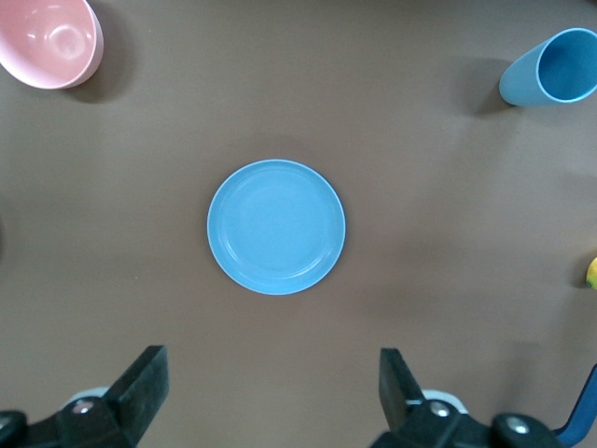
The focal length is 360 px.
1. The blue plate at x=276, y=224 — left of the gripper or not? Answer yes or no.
Yes
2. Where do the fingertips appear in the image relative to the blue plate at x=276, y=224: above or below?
The fingertips appear below the blue plate at x=276, y=224 in the image.
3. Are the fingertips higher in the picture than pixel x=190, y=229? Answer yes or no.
No.
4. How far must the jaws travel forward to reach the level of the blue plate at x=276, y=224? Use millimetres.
379 millimetres ahead.
